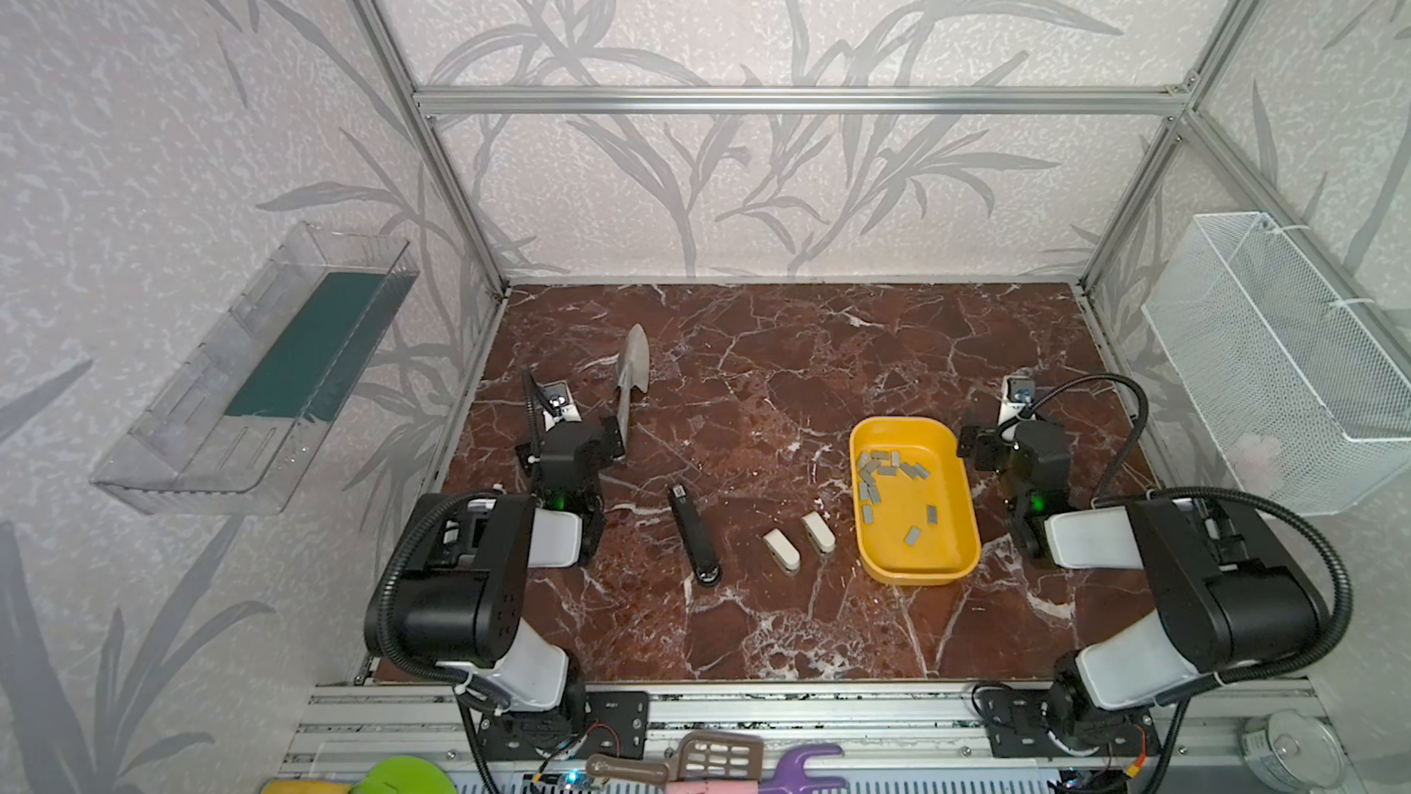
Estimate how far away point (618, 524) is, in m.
0.925
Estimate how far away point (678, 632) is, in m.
0.828
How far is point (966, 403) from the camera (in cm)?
106.5
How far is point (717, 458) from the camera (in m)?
0.998
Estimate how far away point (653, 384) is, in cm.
108.4
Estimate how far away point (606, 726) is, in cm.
74.6
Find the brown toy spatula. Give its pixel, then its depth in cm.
(702, 755), 73.9 cm
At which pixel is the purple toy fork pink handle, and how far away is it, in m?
(792, 783), 0.699 m
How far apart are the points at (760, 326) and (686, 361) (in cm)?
15.6
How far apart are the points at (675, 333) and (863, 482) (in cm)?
43.9
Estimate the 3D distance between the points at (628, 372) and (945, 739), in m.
0.697
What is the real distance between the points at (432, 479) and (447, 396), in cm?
15.5
